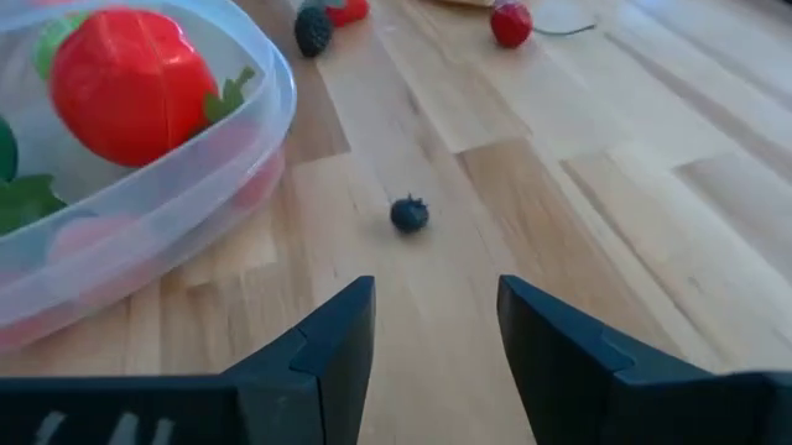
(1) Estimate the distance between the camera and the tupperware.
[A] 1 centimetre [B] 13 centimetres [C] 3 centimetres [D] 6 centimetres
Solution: B
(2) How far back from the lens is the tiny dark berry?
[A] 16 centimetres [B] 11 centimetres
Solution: A
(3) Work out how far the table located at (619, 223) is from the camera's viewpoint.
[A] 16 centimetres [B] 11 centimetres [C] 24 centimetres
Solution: A
